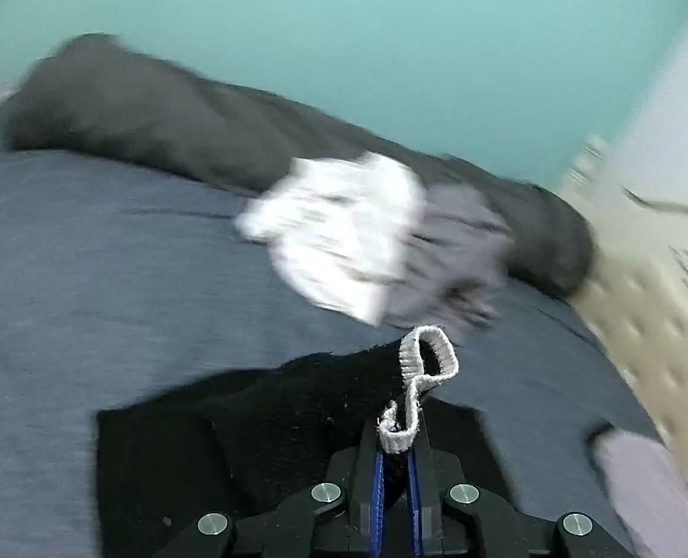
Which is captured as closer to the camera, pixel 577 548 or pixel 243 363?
pixel 577 548

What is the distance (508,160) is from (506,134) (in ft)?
0.324

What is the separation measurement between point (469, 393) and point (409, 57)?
2.963ft

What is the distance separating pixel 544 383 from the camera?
28.77 inches

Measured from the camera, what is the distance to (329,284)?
2.202 ft

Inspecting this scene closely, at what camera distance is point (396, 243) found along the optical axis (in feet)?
2.363

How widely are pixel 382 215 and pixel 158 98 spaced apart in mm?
574

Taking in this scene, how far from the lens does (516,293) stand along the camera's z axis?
1.021 meters

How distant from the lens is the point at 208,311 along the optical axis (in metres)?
0.524

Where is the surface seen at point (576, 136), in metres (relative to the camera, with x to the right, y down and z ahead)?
(0.817, -0.551, 1.087)

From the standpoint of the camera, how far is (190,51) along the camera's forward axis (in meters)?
0.821

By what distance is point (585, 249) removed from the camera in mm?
986

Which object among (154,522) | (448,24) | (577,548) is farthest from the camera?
(448,24)

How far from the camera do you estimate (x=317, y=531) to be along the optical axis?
62 mm

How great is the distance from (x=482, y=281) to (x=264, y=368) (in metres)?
0.481

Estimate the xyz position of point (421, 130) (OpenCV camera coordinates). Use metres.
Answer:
(0.222, -0.459, 1.055)

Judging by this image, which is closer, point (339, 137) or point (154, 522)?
point (154, 522)
